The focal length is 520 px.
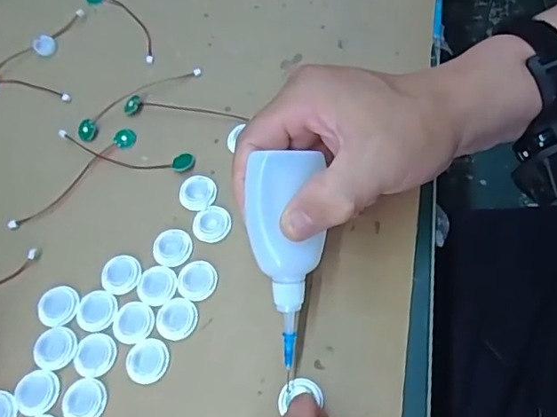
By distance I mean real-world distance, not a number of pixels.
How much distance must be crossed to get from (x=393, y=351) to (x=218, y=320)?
10.0 cm

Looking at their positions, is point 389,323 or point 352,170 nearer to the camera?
point 352,170

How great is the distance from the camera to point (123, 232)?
0.334m

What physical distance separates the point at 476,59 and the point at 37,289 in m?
0.288

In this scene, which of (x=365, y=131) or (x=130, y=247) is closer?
(x=365, y=131)

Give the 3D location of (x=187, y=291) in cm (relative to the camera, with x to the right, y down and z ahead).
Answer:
(-5.1, 4.7, 31.0)

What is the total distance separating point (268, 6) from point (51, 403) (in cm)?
29.0

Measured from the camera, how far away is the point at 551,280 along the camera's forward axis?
0.407 m

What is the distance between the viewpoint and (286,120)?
0.261 metres

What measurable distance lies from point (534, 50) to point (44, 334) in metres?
0.316

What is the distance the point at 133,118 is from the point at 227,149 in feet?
0.229

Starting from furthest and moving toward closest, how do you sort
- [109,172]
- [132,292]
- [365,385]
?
[109,172] → [132,292] → [365,385]

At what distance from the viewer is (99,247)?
33.1 cm

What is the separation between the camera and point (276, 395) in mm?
285

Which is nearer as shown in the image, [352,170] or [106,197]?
[352,170]

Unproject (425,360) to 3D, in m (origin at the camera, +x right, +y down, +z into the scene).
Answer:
(0.080, 0.083, 0.285)

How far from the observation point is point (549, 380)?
1.292 ft

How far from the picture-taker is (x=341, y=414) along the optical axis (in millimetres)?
279

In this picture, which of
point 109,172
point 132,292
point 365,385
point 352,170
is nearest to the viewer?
point 352,170

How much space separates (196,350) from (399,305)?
0.379 ft

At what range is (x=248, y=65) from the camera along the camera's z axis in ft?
1.204

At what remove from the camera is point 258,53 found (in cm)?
37.3

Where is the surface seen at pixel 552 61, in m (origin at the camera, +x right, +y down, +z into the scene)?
(0.150, -0.080, 0.267)
